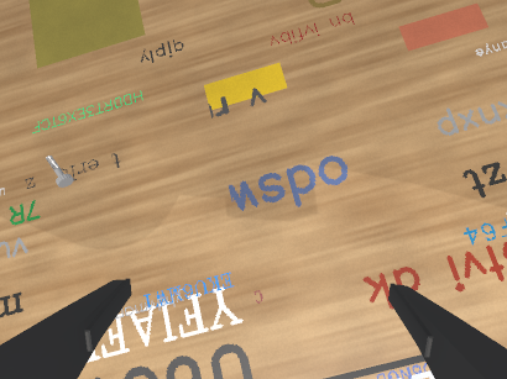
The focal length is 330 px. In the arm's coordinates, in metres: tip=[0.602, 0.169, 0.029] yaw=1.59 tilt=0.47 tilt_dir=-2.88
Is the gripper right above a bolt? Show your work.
Bolt: pixel (63, 177)
Where the gripper would land: (274, 278)
Offset right in the image: about -0.099 m
Offset up in the image: about 0.045 m
Image right, in the arm's axes = (cos(yaw), sin(yaw)) = (cos(1.59), sin(1.59)) = (-0.019, 1.000)
Image up, in the arm's axes = (-sin(yaw), cos(yaw)) = (-1.000, -0.019)
Move = offset right * image right + offset up * image up = -0.099 * (-0.019, 1.000) + 0.045 * (-1.000, -0.019) = (-0.043, -0.100) m
New position = tip + move = (0.602, 0.169) + (-0.043, -0.100) = (0.559, 0.069) m
Length of the move = sqrt((-0.043)^2 + (-0.100)^2) = 0.109 m
Lined up (within 0.02 m)? 0.109 >= 0.02, so no
